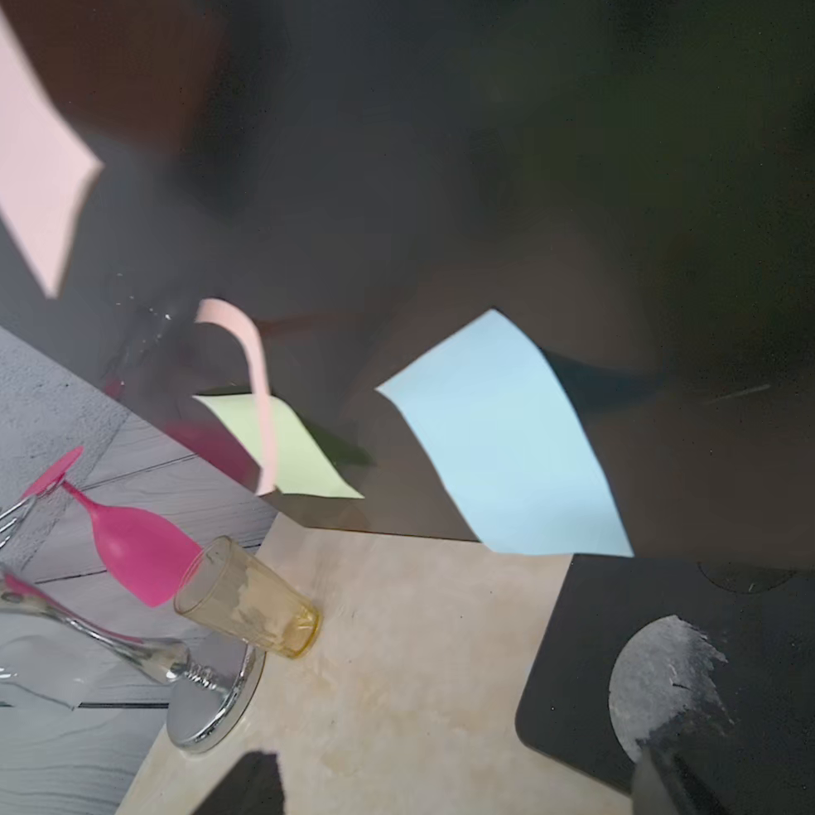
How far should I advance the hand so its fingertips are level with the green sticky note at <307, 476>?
0.200 m.
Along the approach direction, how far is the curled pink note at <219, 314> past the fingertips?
0.123 m.
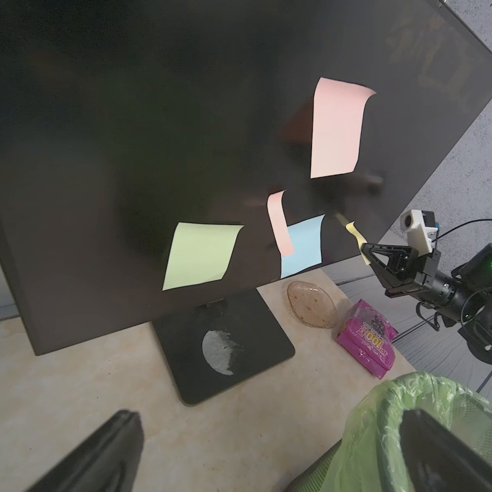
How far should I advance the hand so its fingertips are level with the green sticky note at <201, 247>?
0.199 m.
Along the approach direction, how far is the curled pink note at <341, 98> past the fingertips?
0.226 m.
